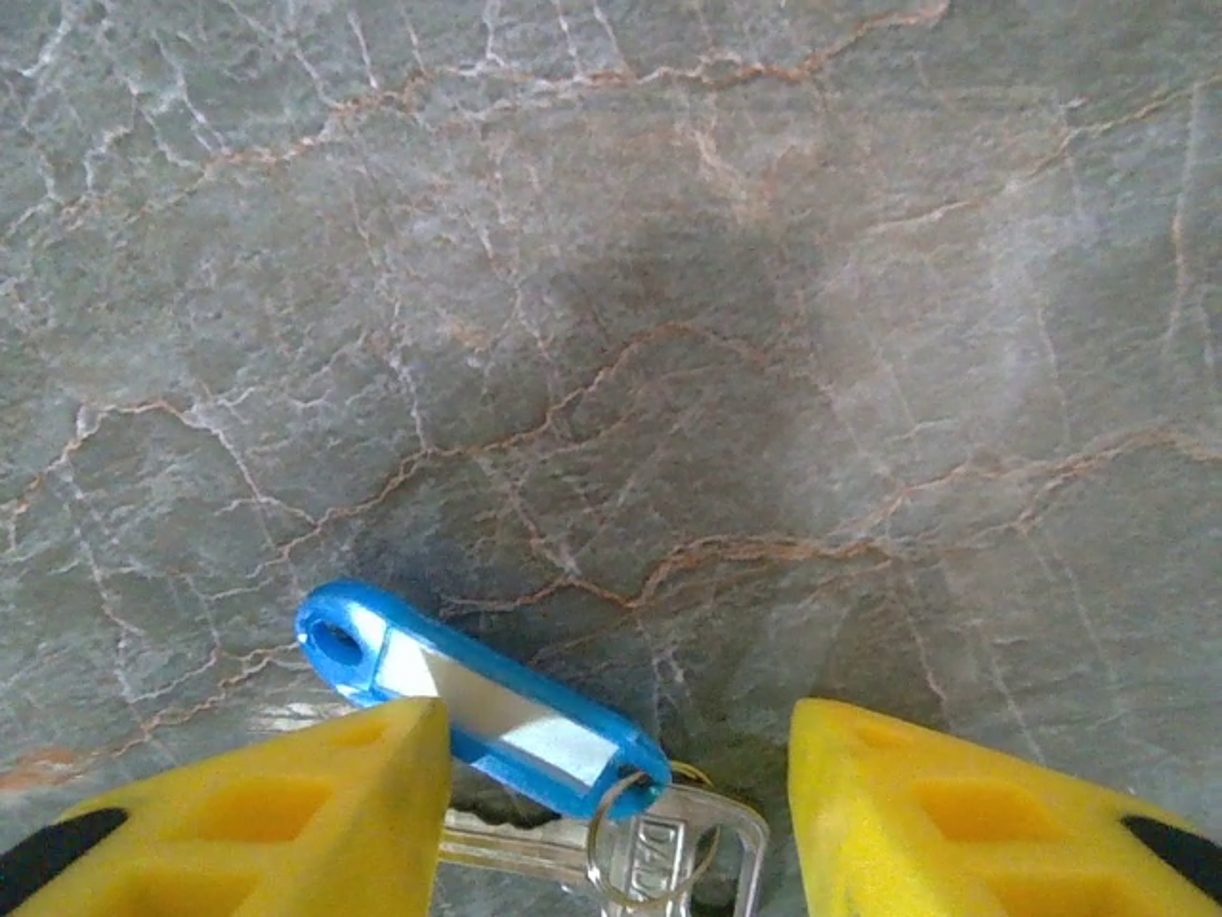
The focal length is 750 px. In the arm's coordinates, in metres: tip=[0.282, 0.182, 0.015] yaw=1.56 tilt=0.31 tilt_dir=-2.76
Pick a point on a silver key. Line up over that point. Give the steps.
Silver key: pixel (703, 864)
Spot straight below the gripper: (621, 733)
Error right in the picture ≈ 0.010 m
Error up in the picture ≈ -0.020 m
Picture right, in the arm's axes = (cos(yaw), sin(yaw)) = (cos(1.56), sin(1.56)) = (0.011, 1.000)
Picture up, in the arm's axes = (-sin(yaw), cos(yaw)) = (-1.000, 0.011)
Move = error right * picture right + error up * picture up = 0.010 * (0.011, 1.000) + (-0.020) * (-1.000, 0.011) = (0.020, 0.010) m
Target = tip + move = (0.282, 0.182) + (0.020, 0.010) = (0.302, 0.192) m
Distance to move = sqrt(0.020^2 + 0.010^2) = 0.022 m
Lined up before the move (within 0.02 m)? 0.022 >= 0.02, so no
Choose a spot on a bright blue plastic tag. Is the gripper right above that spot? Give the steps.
Bright blue plastic tag: pixel (478, 698)
Spot straight below the gripper: (621, 733)
Error right in the picture ≈ -0.017 m
Error up in the picture ≈ 0.006 m
Picture right, in the arm's axes = (cos(yaw), sin(yaw)) = (cos(1.56), sin(1.56)) = (0.011, 1.000)
Picture up, in the arm's axes = (-sin(yaw), cos(yaw)) = (-1.000, 0.011)
Move = error right * picture right + error up * picture up = -0.017 * (0.011, 1.000) + 0.006 * (-1.000, 0.011) = (-0.006, -0.017) m
Target = tip + move = (0.282, 0.182) + (-0.006, -0.017) = (0.276, 0.165) m
Distance to move = sqrt((-0.006)^2 + (-0.017)^2) = 0.018 m
Lined up (within 0.02 m)? 0.018 < 0.02, so yes
